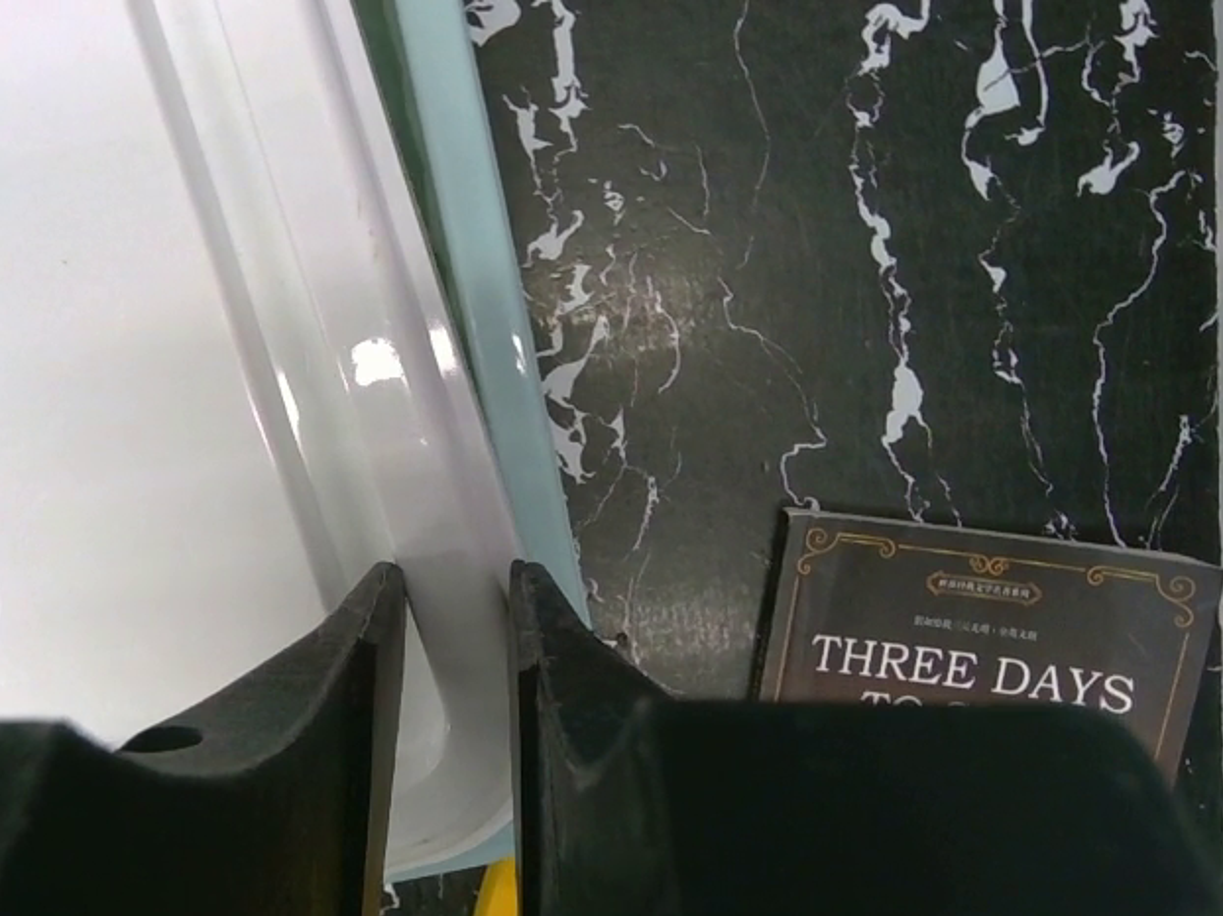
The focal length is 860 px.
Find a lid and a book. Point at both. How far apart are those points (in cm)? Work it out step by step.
Lid: at (160, 392), depth ≈ 14.4 cm
Book: at (986, 651), depth ≈ 30.3 cm
Gap in the image plane ≈ 24.4 cm
Depth gap = 30.3 - 14.4 = 15.9 cm
Total distance = √(gap in the image plane² + depth gap²) = √(24.4² + 15.9²) = 29.1 cm
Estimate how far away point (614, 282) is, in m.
0.30
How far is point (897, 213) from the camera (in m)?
0.29
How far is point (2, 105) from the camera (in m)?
0.14
